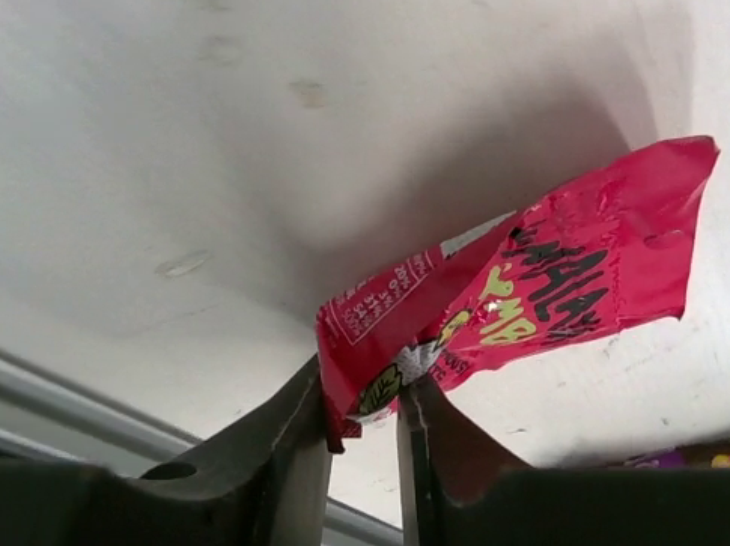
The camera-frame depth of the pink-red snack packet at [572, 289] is 13.2 cm.
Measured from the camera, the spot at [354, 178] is 11.8 cm away.
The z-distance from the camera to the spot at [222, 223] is 12.5 cm.
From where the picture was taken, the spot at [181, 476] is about 7.1 cm away.
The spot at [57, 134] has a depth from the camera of 10.7 cm.
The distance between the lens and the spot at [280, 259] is 13.4 cm.
